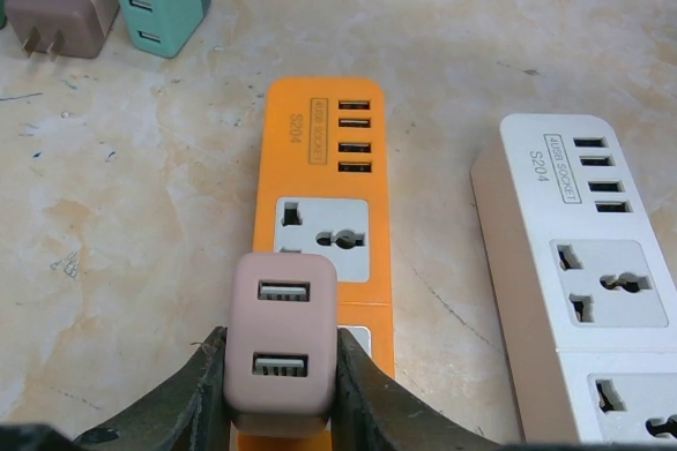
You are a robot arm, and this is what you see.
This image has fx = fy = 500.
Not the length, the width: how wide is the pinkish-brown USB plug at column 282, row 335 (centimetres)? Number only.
2.6
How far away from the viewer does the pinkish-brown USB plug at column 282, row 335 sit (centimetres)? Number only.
11.5
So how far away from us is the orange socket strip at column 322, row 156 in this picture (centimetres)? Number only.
19.4
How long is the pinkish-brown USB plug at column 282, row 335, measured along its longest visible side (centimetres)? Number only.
4.4
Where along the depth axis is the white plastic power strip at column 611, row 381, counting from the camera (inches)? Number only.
6.2
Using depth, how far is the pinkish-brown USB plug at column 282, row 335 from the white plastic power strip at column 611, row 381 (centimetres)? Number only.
11.5
